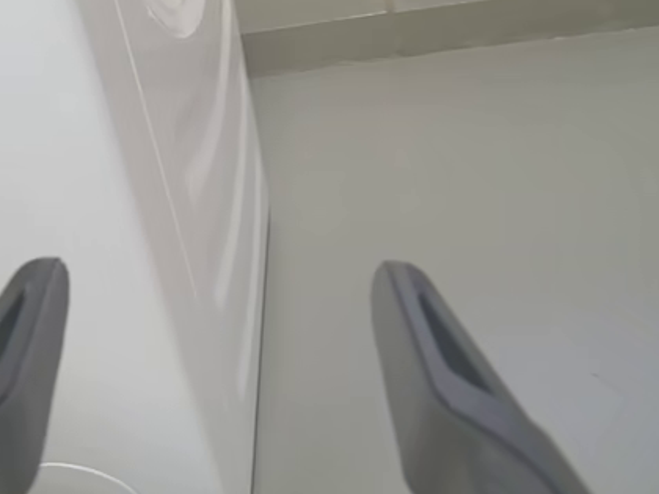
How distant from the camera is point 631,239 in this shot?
821 mm

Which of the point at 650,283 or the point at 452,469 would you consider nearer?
the point at 452,469

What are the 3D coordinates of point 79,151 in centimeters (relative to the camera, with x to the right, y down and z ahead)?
(-11.6, -4.4, 34.3)

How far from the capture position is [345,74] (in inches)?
46.32

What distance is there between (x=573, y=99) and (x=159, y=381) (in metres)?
0.773

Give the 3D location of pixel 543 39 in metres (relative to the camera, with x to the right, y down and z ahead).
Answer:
(0.309, -0.305, 1.180)

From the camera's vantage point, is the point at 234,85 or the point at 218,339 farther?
the point at 234,85

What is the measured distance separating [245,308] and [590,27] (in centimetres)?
76.5

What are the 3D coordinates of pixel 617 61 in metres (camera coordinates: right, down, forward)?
(0.383, -0.251, 1.101)

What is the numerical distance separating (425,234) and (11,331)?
0.782 meters

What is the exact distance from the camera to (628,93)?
103.8 centimetres

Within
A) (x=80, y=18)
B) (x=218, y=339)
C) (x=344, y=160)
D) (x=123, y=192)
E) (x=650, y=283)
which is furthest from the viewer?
(x=344, y=160)

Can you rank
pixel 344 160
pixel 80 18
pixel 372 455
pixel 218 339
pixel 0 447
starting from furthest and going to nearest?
pixel 344 160
pixel 372 455
pixel 218 339
pixel 80 18
pixel 0 447

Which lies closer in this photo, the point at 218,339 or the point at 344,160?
the point at 218,339

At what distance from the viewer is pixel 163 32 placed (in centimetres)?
44.5

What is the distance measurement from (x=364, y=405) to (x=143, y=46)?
0.403 m

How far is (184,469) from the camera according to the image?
497mm

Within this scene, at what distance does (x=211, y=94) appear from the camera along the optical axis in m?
0.581

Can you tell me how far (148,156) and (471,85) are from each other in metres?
0.788

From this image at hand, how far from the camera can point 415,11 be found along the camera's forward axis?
1.158 m

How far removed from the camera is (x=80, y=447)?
0.479 meters

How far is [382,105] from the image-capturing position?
109.3 centimetres

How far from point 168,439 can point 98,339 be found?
3.75 inches
